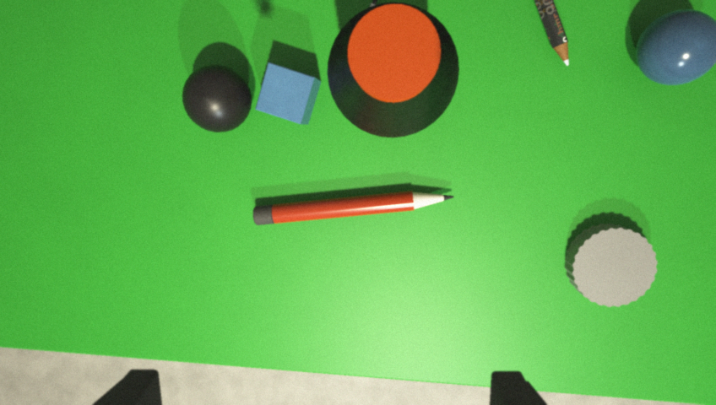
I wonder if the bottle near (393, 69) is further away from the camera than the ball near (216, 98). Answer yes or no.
no
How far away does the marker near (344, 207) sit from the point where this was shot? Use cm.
31.5 cm
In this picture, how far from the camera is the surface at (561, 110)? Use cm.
30.9 cm
